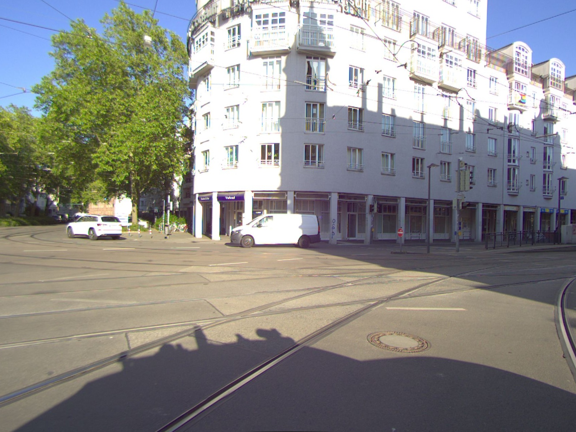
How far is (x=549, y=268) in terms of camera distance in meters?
10.2

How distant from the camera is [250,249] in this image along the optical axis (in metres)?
11.2

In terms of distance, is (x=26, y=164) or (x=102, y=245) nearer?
(x=102, y=245)

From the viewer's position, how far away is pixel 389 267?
8.58 meters

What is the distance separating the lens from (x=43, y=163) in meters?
60.8

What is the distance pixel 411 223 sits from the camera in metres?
32.6

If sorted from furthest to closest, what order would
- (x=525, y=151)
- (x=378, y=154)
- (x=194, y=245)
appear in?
(x=525, y=151) → (x=378, y=154) → (x=194, y=245)

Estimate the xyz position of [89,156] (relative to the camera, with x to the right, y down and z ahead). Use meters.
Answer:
(-26.13, -7.49, 46.90)

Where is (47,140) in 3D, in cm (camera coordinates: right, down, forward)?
(-3854, -1168, 5732)

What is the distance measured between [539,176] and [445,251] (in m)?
30.6

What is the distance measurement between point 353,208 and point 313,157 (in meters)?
6.91

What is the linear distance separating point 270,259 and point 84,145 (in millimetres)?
48852

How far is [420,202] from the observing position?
108 feet

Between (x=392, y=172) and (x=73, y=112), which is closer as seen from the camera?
(x=392, y=172)

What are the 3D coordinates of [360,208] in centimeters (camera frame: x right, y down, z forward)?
(614, -61, 3001)

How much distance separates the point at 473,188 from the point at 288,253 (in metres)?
27.4

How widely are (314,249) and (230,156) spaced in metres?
14.9

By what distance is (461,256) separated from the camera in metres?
12.5

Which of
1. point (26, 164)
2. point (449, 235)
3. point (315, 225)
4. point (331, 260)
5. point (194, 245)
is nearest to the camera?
point (331, 260)

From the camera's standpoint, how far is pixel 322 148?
79.8 ft

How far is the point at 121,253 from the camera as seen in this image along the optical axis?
28.4 ft

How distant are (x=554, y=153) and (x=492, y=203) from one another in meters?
9.35

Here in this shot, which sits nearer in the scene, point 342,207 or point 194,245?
point 194,245
